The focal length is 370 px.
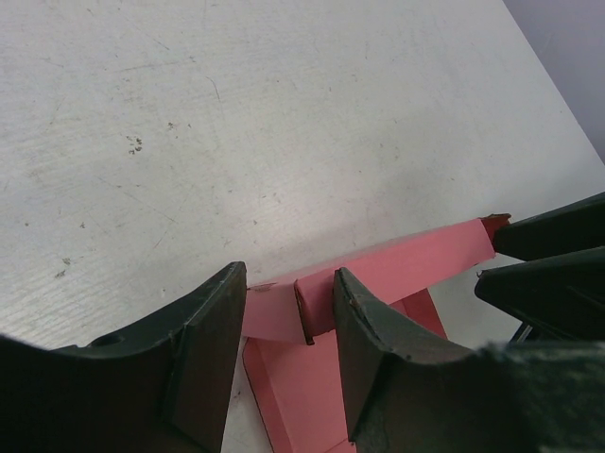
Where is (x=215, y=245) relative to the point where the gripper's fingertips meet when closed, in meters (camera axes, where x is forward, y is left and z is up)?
(0.069, 0.045, 0.008)

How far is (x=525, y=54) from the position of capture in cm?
55.1

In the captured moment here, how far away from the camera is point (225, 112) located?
0.251m

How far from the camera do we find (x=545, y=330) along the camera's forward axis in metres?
0.160

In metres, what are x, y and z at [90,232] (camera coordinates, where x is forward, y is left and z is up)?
(0.187, 0.107, -0.001)

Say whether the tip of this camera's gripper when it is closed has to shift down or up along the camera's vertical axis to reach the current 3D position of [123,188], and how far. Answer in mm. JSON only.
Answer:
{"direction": "up", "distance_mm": 40}

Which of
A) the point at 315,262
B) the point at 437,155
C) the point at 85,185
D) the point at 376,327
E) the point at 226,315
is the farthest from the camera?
the point at 437,155

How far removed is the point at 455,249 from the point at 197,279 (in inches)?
5.46

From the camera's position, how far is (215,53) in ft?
0.862

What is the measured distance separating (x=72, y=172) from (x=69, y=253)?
4.4 centimetres

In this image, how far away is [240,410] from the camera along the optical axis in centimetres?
19.6

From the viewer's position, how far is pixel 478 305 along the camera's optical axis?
31.7 cm

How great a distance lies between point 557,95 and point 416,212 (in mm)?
432

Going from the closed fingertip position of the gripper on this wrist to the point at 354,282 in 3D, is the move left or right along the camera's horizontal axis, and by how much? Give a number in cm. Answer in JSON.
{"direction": "right", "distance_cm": 2.3}

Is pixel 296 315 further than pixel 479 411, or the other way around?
pixel 296 315

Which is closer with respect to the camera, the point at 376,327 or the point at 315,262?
the point at 376,327

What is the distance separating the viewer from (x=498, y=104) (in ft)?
1.495

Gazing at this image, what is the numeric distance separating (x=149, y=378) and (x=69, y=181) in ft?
0.555

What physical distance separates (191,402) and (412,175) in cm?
29.0

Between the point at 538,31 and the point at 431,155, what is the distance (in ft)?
1.468

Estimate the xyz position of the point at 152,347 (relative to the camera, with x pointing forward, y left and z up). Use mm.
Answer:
(66, 27, -21)

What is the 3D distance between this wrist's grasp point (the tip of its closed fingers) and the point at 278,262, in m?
0.086

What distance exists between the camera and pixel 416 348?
70mm

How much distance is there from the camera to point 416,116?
0.360 metres

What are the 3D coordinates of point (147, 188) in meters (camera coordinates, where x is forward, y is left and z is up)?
(0.209, 0.086, 0.024)

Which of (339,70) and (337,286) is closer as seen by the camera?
(337,286)

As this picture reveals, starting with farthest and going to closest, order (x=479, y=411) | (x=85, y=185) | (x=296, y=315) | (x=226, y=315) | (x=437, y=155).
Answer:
1. (x=437, y=155)
2. (x=85, y=185)
3. (x=296, y=315)
4. (x=226, y=315)
5. (x=479, y=411)
